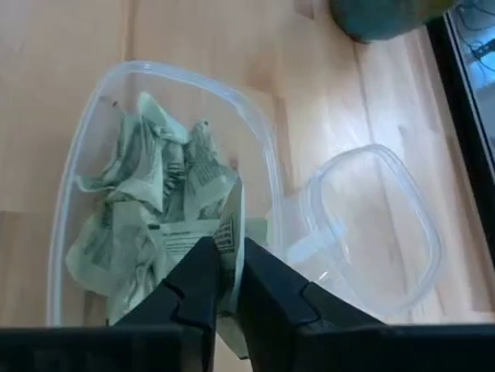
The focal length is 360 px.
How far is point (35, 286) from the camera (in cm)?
15.7
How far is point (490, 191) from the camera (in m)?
0.339
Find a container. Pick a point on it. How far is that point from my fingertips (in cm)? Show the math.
Where the fingertips would meet: pixel (234, 256), depth ≈ 10.9 cm
Container: pixel (363, 239), depth ≈ 25.9 cm
Forward = object depth - fingertip depth = 25.9 - 10.9 = 15.0 cm
Right of the fingertips ≈ 10.8 cm
Down from the fingertips ≈ 1.4 cm
Distance = √(forward² + right² + down²) = √(15.0² + 10.8² + 1.4²) = 18.5 cm
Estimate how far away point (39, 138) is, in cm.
17.8
